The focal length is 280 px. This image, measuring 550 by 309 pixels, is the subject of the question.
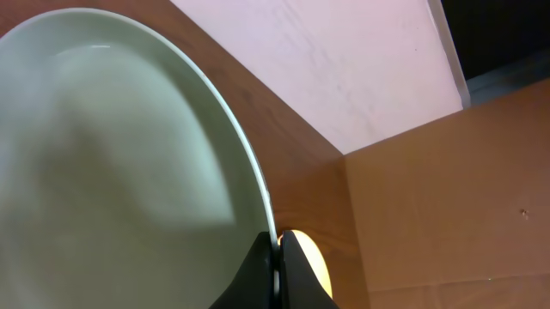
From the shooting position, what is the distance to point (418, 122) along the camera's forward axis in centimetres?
75.7

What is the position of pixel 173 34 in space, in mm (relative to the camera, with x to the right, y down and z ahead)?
(-167, -200, 468)

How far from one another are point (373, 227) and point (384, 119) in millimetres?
290

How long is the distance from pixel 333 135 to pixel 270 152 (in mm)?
296

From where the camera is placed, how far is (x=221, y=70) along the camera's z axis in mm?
540

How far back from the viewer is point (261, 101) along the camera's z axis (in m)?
0.62

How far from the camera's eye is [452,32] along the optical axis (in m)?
0.59

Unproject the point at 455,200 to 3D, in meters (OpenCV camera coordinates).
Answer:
(0.422, 0.109, 0.637)

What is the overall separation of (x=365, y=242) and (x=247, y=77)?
1.677ft

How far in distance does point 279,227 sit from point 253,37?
14.55 inches

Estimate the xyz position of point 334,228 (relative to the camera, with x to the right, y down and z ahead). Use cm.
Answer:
(15.0, 18.2, 67.2)

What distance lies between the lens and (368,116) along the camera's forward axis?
74.0cm

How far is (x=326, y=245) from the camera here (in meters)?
0.62

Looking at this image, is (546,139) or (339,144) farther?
(339,144)

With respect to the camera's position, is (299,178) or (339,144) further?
(339,144)

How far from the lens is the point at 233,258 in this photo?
0.11 m

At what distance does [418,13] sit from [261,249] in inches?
23.49

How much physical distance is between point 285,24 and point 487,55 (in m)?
0.49

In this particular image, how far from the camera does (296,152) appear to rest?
66.6cm

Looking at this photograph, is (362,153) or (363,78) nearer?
(363,78)

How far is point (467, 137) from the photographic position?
26.43 inches
